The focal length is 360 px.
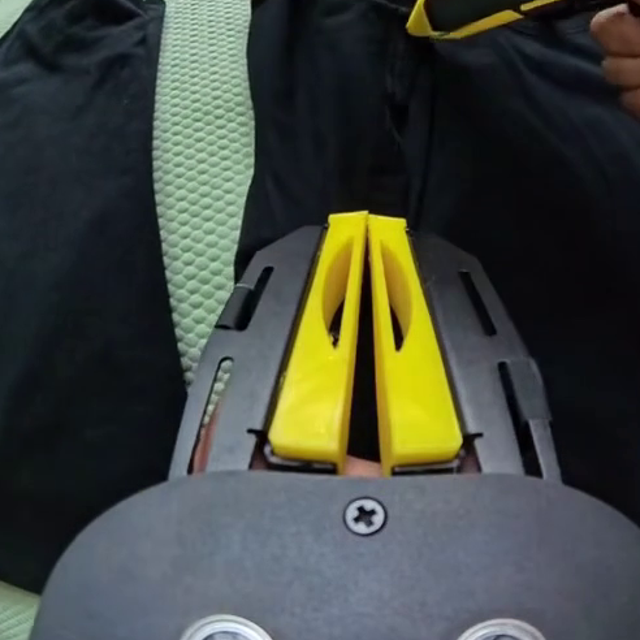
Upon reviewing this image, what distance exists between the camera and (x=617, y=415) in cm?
18.8

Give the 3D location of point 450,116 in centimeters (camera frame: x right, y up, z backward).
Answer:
(9.3, 14.4, -22.1)

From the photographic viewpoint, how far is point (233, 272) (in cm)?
21.2

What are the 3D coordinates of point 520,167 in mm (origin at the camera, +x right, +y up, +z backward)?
(142, 104, -215)

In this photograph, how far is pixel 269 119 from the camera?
21.8cm

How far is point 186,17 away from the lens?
0.241 metres

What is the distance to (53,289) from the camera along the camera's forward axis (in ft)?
0.585

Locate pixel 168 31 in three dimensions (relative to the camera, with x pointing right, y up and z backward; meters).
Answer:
(-0.145, 0.239, -0.238)

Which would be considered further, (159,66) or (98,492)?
(159,66)

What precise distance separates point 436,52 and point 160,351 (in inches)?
11.53

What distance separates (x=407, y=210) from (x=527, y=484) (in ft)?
0.614

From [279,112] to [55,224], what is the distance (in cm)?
16.2

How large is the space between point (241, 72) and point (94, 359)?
8.69 inches

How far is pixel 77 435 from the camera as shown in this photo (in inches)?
6.90

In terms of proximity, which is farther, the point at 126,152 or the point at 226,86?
the point at 226,86

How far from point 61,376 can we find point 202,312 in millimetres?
90

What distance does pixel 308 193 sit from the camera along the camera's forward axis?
0.208 m

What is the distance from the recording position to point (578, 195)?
21.0cm

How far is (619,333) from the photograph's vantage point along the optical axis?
7.75 inches

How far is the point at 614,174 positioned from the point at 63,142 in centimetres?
41.2

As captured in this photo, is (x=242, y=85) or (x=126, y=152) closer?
(x=126, y=152)
